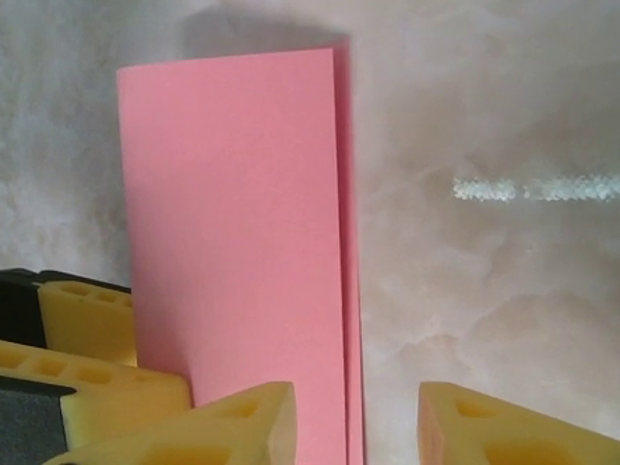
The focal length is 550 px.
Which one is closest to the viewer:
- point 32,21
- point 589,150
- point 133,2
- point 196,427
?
point 196,427

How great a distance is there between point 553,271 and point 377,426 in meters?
0.071

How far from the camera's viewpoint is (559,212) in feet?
0.359

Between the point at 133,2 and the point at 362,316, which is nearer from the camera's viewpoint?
the point at 362,316

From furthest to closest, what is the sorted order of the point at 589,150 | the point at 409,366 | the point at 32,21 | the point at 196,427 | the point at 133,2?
the point at 32,21 > the point at 133,2 > the point at 409,366 > the point at 589,150 > the point at 196,427

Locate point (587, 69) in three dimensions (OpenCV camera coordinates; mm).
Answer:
(54, -32, 101)

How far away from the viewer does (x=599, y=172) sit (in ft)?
0.335

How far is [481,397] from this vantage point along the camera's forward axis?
81mm

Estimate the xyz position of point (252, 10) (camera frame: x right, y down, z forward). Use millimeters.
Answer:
(-19, -72, 175)

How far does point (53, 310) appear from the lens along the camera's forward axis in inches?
8.01

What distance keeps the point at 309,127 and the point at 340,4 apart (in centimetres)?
3.5

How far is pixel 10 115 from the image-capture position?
1.232 feet

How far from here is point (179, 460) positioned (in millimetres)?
74

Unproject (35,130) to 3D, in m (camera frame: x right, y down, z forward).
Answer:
(-0.165, -0.062, 0.341)

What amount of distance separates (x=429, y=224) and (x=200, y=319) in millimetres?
82

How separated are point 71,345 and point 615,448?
186 millimetres

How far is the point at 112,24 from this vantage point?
249 millimetres

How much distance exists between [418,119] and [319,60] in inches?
1.53

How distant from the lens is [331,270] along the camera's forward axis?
0.159 m

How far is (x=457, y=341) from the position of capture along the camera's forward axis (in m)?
0.132

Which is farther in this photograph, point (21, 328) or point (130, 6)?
point (130, 6)

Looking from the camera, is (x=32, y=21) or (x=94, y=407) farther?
(x=32, y=21)

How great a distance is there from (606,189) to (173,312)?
0.132 m
